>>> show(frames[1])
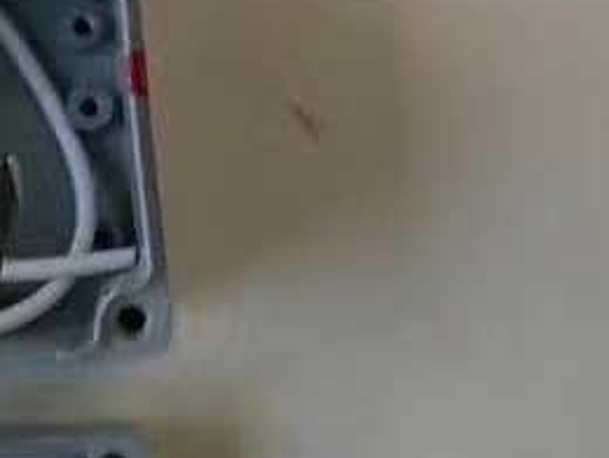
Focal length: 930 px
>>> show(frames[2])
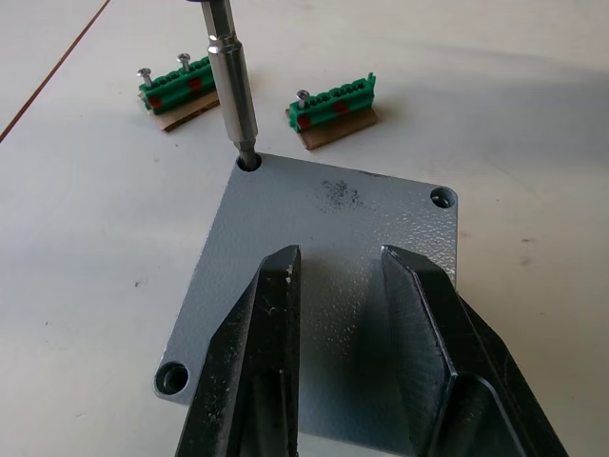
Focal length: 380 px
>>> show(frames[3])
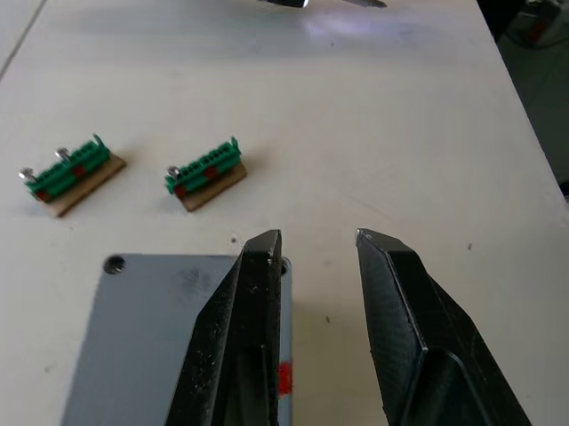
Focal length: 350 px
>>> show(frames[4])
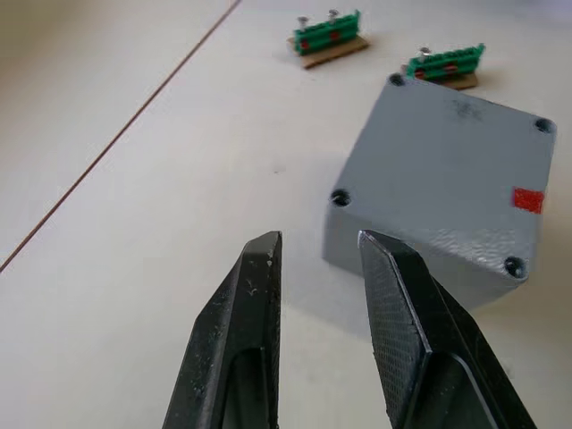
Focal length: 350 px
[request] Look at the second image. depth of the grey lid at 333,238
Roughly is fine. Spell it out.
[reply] Eleven centimetres.
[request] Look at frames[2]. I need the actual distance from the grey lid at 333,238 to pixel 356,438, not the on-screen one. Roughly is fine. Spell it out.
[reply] Five centimetres.
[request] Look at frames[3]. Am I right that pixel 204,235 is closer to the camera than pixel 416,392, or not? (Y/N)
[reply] N.
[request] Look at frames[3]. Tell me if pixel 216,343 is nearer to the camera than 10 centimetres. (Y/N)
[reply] Y.
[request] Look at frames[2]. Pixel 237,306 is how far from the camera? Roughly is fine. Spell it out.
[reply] Eight centimetres.
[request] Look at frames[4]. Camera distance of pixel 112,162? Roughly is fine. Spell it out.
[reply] Twenty-one centimetres.
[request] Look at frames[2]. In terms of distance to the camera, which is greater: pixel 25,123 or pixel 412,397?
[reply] Pixel 25,123.
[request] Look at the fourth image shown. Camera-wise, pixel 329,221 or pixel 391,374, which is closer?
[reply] Pixel 391,374.
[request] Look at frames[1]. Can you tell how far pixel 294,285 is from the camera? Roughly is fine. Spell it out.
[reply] Fifteen centimetres.
